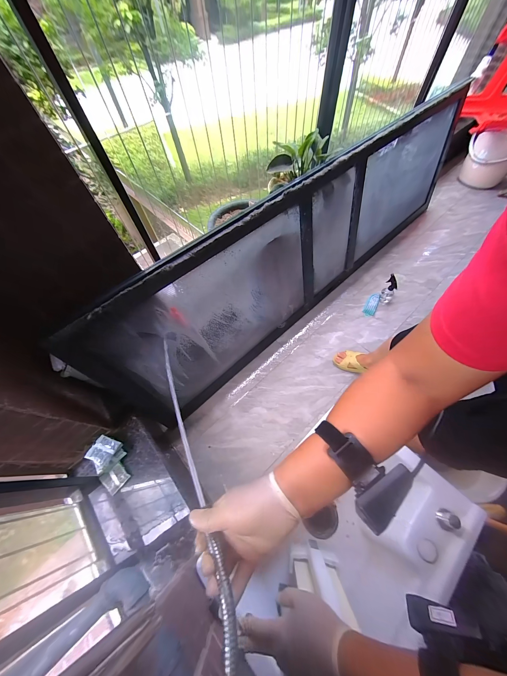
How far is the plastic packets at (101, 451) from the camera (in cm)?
68.8
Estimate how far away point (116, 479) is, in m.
0.684
